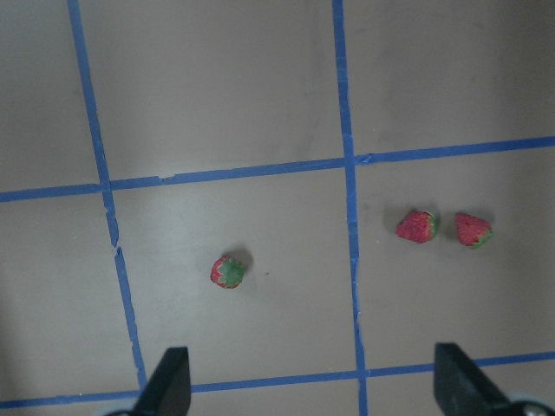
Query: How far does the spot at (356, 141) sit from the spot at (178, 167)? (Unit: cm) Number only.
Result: 17.8
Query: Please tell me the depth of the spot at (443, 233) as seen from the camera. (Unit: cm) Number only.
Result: 41.5
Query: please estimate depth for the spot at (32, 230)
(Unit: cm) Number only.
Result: 40.9
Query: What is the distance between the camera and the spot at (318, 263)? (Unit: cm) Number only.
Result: 42.1
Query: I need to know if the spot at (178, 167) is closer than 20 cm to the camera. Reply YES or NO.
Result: NO
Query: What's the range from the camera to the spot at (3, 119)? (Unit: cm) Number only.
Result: 38.6
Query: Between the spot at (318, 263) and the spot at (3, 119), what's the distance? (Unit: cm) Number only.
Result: 34.1
